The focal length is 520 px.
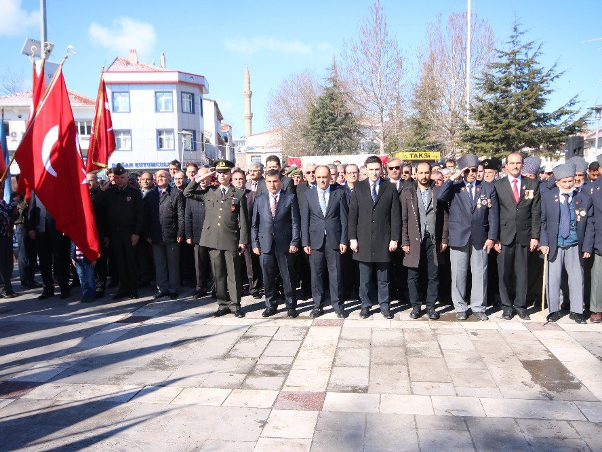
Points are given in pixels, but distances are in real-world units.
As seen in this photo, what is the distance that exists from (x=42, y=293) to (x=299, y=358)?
579 cm

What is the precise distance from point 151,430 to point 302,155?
42.6 meters

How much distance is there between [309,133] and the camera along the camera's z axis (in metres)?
43.9

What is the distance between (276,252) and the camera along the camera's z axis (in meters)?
7.52

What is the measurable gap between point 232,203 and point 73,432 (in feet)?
13.2

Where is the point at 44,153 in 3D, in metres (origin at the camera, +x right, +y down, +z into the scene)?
(-3.29, -0.93, 6.73)

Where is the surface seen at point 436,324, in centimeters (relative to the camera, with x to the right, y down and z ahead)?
(178, 129, 680)

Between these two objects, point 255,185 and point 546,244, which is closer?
point 546,244

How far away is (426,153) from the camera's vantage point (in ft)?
84.5

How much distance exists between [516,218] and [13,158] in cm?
660

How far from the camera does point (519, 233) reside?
22.9 feet

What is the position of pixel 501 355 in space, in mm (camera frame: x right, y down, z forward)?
(2126, 1377, 5497)

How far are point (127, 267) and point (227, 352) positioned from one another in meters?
3.72

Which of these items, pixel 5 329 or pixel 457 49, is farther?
pixel 457 49

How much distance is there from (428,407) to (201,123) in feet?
152

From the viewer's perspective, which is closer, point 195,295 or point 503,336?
point 503,336

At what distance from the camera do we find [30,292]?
9549mm

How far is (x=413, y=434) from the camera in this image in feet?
12.4

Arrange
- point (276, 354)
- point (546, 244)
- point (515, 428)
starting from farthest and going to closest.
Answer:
point (546, 244) > point (276, 354) > point (515, 428)

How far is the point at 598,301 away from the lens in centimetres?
687

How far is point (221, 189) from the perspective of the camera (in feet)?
24.7

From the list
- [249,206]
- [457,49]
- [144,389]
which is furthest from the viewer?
[457,49]

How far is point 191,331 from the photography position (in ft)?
21.9
